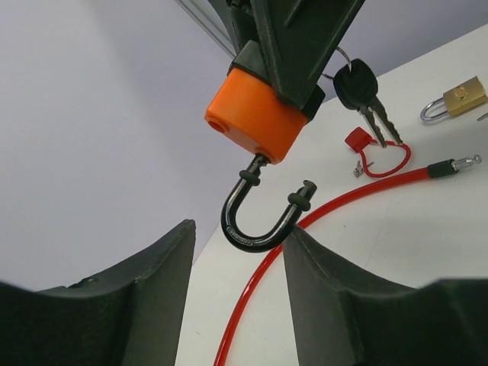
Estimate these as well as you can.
Prompt: i wonder if the orange padlock at 246,112 is wider than 1.7cm
Response: yes

Prompt: Tell which is farther away: the orange padlock at 246,112 or the black-headed key.
Response: the black-headed key

Prompt: From where this photo was taken, how far away is the brass padlock at 468,95? (in centimeters) Round it.
Response: 35cm

